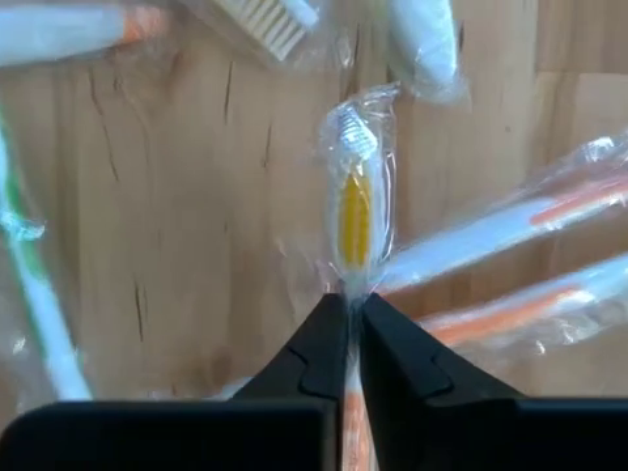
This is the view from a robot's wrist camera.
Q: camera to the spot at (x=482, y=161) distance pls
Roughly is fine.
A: About 5 in.
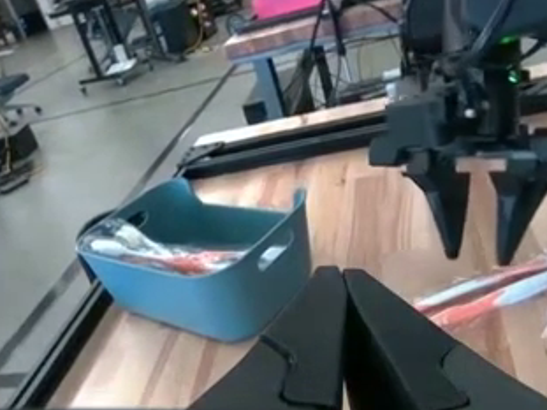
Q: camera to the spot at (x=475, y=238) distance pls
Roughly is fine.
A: About 20 in.
